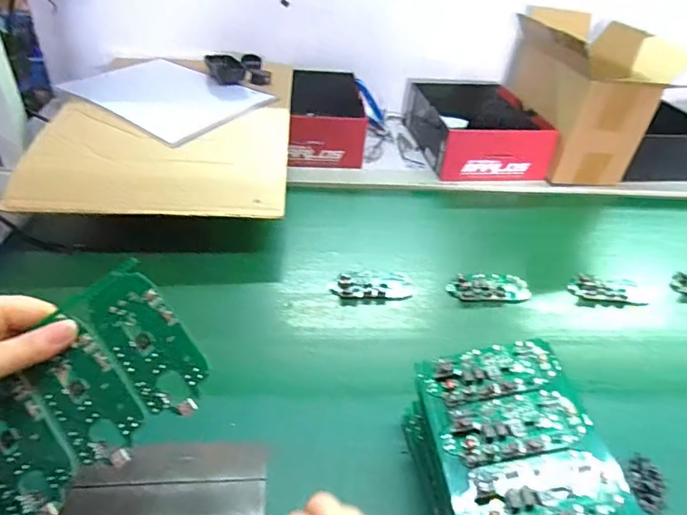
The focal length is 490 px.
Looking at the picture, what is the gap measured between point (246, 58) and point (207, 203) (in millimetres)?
432

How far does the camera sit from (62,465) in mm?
303

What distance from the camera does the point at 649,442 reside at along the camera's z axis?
52.0 cm

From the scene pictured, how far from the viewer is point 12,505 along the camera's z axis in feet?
0.97

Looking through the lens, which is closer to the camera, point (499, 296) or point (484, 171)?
point (499, 296)

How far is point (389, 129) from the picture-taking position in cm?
95.9

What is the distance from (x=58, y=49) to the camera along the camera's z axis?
0.92 metres

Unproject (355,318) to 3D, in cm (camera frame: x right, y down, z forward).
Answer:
(1.4, 7.1, 57.8)

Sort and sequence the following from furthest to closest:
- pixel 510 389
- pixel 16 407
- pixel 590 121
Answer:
pixel 590 121, pixel 510 389, pixel 16 407

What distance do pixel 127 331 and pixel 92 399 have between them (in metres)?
0.05

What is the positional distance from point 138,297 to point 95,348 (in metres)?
0.04

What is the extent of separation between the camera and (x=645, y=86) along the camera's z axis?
2.436ft

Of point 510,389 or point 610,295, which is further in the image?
point 610,295

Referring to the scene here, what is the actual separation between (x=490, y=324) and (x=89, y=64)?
2.939 ft

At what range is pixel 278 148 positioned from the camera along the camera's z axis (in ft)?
2.27

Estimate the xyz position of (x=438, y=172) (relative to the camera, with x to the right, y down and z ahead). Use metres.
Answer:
(0.160, -0.145, 0.835)

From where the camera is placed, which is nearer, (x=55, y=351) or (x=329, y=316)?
(x=55, y=351)

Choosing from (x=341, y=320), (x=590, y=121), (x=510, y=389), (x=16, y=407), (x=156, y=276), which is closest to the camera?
(x=16, y=407)

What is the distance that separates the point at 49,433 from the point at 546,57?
853mm

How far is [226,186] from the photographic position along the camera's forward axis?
0.65 metres

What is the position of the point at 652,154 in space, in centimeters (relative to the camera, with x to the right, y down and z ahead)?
(59.1, -19.7, 95.0)

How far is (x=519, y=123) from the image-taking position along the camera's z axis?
33.80 inches

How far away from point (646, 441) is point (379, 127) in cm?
64.0
